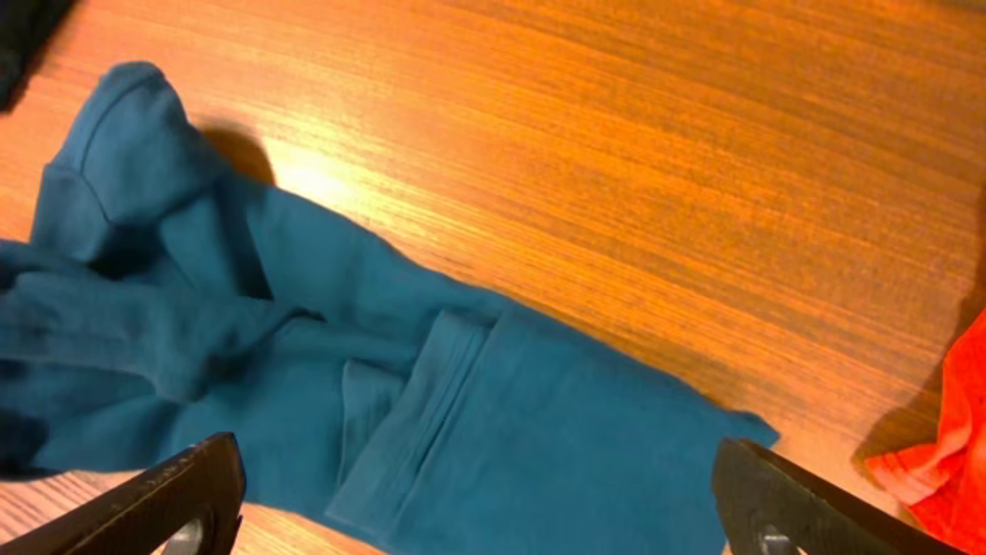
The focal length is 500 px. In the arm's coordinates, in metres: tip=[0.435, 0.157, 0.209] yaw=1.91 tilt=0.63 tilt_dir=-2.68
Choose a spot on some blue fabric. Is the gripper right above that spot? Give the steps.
Blue fabric: at (450, 429)
Going straight down, the gripper lands at: (520, 403)
Offset right in the picture ≈ -0.039 m
Offset up in the picture ≈ -0.014 m
Picture right, in the arm's axes = (cos(yaw), sin(yaw)) = (cos(1.91), sin(1.91)) = (-0.333, 0.943)
Picture up, in the arm's axes = (-sin(yaw), cos(yaw)) = (-0.943, -0.333)
Move = offset right * picture right + offset up * picture up = -0.039 * (-0.333, 0.943) + (-0.014) * (-0.943, -0.333) = (0.026, -0.032) m
New position = tip + move = (0.435, 0.157) + (0.026, -0.032) = (0.461, 0.125) m
Distance to move = sqrt(0.026^2 + (-0.032)^2) = 0.041 m
Lined up (within 0.02 m)? 0.041 >= 0.02, so no
